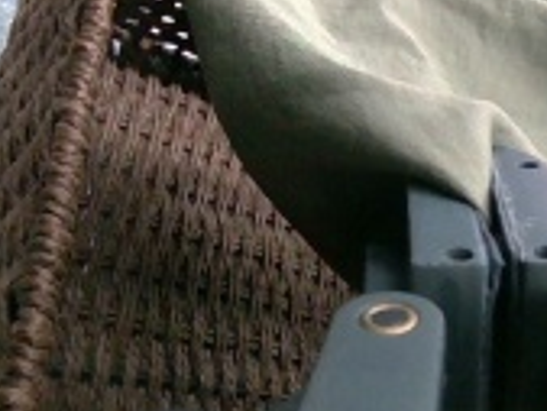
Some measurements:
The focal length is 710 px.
Prompt: So how far away from us is the spot at column 131, row 344 in this picture?
A: 6.0 in
B: 12.1 in
Response: B

Prompt: Guess how far the spot at column 312, row 344 is from the lens.
A: 22.7 in
B: 14.1 in
Response: B

Prompt: what depth is the garment at pixel column 393, row 56 at
A: 29.2 in
B: 18.7 in
C: 7.6 in
D: 11.9 in
Response: C

Prompt: depth of the spot at column 134, row 202
A: 7.1 in
B: 13.6 in
C: 25.9 in
D: 3.7 in
Response: B

Prompt: Is the spot at column 513, row 234 less than 6 in from the camera?
A: No
B: Yes
Response: B

Prompt: How much distance separates the camera from the spot at column 428, row 218?
A: 5.8 in
B: 3.5 in
Response: B

